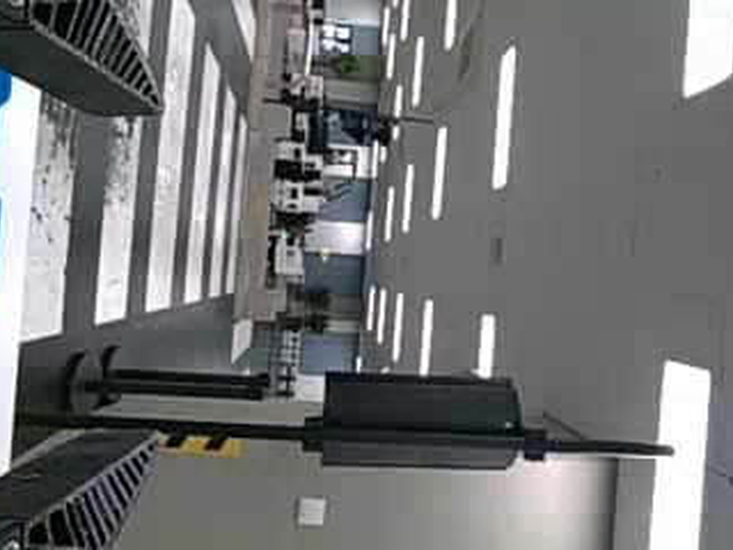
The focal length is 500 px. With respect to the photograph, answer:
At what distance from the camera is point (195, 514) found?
2273mm

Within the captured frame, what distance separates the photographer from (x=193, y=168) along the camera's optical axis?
3870 mm

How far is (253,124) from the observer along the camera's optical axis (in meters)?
6.225

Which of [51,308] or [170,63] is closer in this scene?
[51,308]

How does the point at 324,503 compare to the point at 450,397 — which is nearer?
the point at 450,397

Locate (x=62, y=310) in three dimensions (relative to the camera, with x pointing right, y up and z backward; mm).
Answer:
(-1292, -151, -2060)

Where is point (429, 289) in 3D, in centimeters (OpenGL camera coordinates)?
(80.7, -19.2, -645.2)

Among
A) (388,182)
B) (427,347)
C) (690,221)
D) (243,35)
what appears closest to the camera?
(690,221)

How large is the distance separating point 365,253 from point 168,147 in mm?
8498

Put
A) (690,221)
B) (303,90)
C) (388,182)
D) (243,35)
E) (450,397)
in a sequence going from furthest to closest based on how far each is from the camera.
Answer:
(388,182), (303,90), (243,35), (690,221), (450,397)

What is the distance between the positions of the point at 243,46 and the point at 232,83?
75.3cm

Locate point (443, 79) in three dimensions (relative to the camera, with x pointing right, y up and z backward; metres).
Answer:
(0.998, 2.569, -6.491)

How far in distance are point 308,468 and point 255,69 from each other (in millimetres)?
5250

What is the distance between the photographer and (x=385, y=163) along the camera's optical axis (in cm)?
1082.4

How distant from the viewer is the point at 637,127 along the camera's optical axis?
8.200 feet

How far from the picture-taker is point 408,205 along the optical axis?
8220 millimetres

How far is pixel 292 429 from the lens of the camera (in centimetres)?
160.7

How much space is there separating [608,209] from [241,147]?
4.300 metres

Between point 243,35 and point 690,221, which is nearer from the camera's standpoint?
point 690,221

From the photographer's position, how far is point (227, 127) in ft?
16.262

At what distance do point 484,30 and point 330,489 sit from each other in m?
4.599

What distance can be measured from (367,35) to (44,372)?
10.903 metres

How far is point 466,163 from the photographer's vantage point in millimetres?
5301
